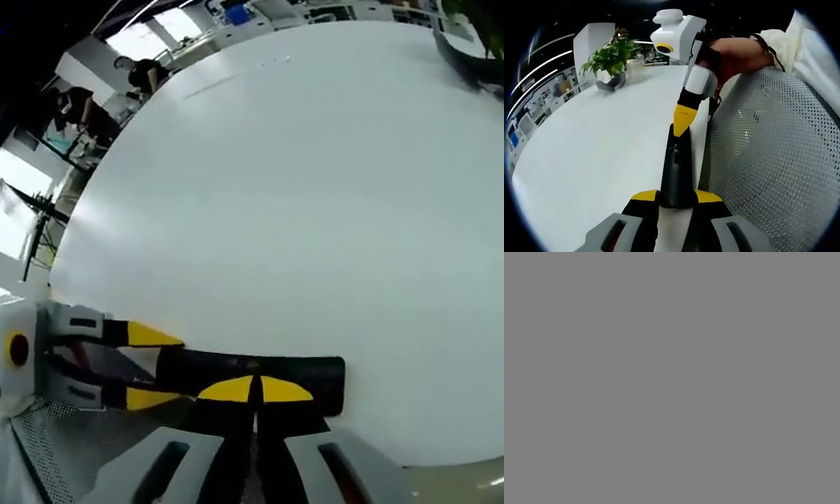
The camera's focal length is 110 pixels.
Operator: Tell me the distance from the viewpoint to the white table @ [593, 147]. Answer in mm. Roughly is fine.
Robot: around 184mm
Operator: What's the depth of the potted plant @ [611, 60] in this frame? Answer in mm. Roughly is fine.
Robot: around 426mm
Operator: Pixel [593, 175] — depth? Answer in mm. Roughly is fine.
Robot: around 136mm
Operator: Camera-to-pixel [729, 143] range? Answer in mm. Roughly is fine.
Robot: around 148mm
